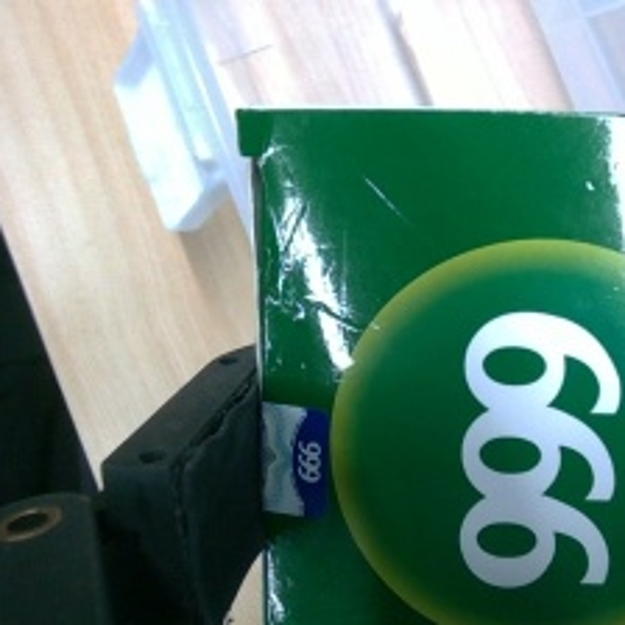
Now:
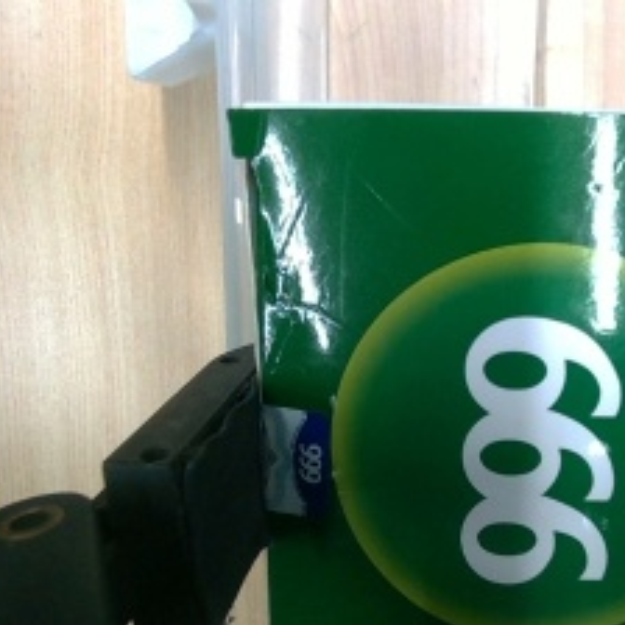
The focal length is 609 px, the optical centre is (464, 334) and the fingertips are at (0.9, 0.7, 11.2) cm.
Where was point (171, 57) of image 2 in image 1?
[197, 203]
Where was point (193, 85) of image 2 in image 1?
[212, 223]
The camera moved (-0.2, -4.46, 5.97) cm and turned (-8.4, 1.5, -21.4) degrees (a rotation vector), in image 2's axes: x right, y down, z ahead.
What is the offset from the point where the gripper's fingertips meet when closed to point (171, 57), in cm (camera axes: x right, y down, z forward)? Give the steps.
Same point in image 1: (197, 203)
Lens distortion: small
With the camera's turn undone = (197, 203) rotated by (8.4, -1.5, 21.4) degrees = (251, 6)
Parallax in x = 251 - 171 = 80 px
Pixels from centre = 251 - 464 = -213 px
Depth = (focal length * move right - pixels from centre * move ahead) / parallax = (609 * (-0.2) - (-213) * 5.97) / 80 = (-121.8 - (-1271.61)) / 80 = 1149.81 / 80 = 14.4 cm
Right of the camera = (x - centre x) * depth / focal length = (171 - 464) * 14.4 / 609 = -6.9 cm
Down from the camera = (y - centre y) * depth / focal length = (57 - 334) * 14.4 / 609 = -6.5 cm
From the fingertips = (right, down, depth) - fingertips = (-6.9, -6.5, 14.4) - (0.9, 0.7, 11.2) = (-7.8, -7.2, 3.2) cm
Between the fingers? no
